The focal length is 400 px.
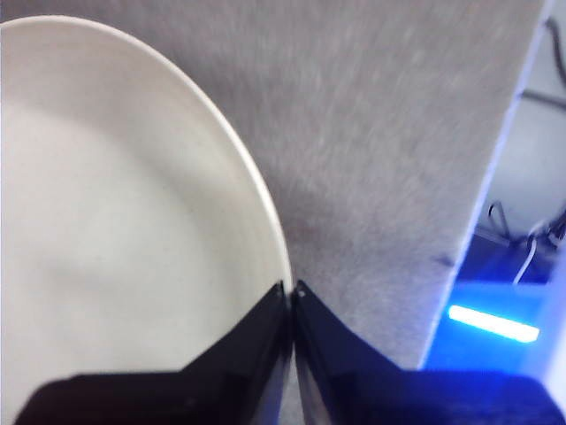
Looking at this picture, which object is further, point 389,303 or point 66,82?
point 389,303

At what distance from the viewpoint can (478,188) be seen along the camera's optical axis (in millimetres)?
192

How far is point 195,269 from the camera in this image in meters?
0.177

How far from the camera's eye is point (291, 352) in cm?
12.3

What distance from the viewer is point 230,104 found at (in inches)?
8.22

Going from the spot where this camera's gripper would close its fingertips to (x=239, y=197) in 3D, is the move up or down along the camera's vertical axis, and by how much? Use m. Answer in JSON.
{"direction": "up", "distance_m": 0.033}

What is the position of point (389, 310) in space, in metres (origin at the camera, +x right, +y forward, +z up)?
(0.048, 0.195, -0.047)

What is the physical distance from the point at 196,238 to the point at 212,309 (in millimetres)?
32

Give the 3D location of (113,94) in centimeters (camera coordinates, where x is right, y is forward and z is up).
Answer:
(-7.2, 16.5, 4.9)

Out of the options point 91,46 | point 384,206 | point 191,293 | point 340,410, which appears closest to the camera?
point 340,410

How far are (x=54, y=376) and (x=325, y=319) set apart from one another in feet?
0.516

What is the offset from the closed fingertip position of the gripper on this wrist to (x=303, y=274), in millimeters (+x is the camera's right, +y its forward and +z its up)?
(7, 66, -4)

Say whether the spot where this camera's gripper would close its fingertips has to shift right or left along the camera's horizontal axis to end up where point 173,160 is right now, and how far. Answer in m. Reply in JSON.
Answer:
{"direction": "left", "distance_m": 0.049}

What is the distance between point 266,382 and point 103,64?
5.43 inches

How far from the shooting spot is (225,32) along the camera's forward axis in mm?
217

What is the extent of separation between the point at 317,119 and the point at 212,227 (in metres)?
0.080

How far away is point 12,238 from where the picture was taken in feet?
0.628

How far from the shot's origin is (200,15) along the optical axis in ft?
0.719

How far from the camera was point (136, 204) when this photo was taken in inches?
7.09

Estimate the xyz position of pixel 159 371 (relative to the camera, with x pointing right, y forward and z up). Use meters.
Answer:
(-0.059, 0.184, -0.072)

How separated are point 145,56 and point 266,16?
9.0 cm

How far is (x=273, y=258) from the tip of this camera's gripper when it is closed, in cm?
1.9

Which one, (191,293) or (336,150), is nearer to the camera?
(191,293)

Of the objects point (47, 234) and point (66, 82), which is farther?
point (47, 234)

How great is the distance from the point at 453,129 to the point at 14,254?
0.219 meters

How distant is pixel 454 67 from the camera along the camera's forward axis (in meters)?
0.196

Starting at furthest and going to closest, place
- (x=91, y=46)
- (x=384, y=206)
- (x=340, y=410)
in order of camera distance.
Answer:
(x=384, y=206)
(x=91, y=46)
(x=340, y=410)
